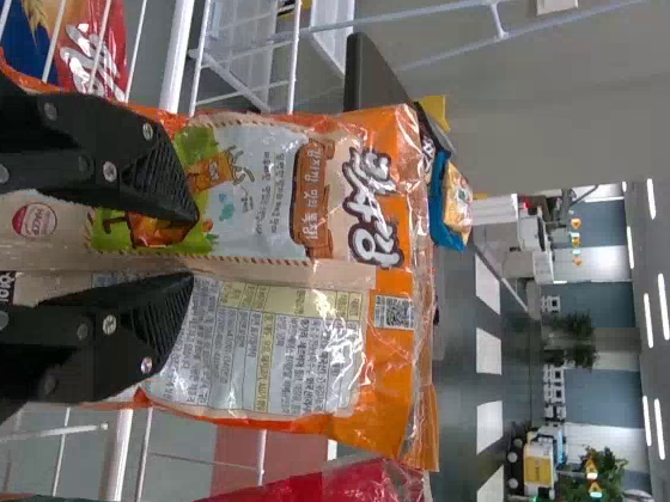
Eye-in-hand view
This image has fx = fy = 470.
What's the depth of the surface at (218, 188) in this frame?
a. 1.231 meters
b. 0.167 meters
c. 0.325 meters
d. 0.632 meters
b
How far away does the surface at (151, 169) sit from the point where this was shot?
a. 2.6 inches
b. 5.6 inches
b
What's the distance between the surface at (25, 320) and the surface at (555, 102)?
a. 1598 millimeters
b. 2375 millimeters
a
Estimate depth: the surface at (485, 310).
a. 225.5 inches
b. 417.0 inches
a
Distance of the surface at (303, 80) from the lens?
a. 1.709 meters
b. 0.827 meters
a
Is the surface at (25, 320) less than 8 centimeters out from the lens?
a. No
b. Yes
a
